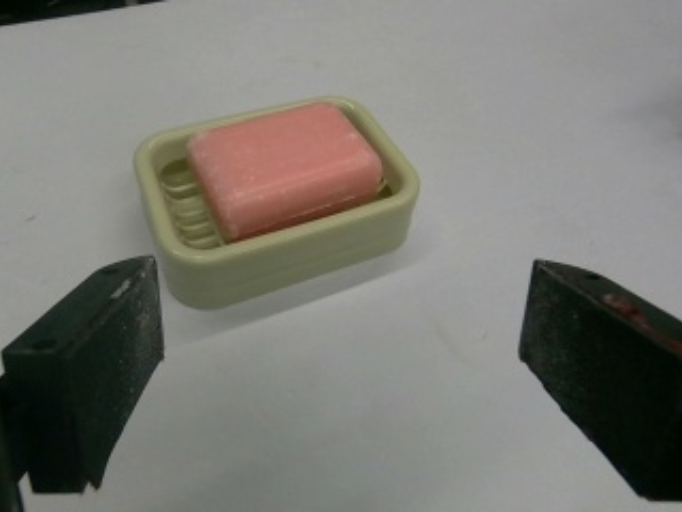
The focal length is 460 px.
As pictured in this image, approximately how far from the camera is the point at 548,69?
354mm

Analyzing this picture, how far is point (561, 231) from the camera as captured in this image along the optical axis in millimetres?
257

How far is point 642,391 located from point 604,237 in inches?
8.29

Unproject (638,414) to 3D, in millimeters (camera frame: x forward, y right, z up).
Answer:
(74, 45, -24)

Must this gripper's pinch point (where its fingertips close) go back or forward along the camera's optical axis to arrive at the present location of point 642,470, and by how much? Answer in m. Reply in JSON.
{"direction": "back", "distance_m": 0.041}

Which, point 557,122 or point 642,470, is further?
point 557,122

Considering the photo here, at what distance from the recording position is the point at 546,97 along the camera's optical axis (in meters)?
0.331

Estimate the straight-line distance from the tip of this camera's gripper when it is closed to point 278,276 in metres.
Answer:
0.093

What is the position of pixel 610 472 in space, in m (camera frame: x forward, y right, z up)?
(0.185, 0.102, -0.082)

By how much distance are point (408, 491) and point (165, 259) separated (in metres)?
0.128

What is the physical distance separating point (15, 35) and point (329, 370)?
1.044 feet

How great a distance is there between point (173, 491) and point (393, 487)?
0.079 meters

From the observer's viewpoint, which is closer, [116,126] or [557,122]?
[116,126]

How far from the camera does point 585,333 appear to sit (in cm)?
8.3

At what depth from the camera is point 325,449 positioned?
17.4cm

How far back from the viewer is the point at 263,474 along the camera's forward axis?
6.51 inches

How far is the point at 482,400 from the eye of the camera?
0.195 m

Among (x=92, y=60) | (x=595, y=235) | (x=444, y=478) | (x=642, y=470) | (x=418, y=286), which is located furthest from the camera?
(x=92, y=60)

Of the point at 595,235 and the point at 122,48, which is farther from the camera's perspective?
the point at 122,48

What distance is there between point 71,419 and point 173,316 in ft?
0.455

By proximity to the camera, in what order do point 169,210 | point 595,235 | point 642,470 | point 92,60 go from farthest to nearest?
point 92,60 > point 595,235 > point 169,210 > point 642,470

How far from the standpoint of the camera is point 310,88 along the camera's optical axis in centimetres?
30.4

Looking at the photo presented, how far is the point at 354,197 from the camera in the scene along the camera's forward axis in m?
0.210

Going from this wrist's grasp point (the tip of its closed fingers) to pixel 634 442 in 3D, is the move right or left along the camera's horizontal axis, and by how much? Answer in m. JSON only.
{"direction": "right", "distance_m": 0.046}

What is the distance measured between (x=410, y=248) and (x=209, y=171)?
10.5 cm

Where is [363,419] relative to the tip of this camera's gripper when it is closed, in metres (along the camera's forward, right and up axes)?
(0.069, 0.010, -0.056)

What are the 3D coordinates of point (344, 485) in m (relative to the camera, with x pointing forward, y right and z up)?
(0.167, 0.001, -0.083)
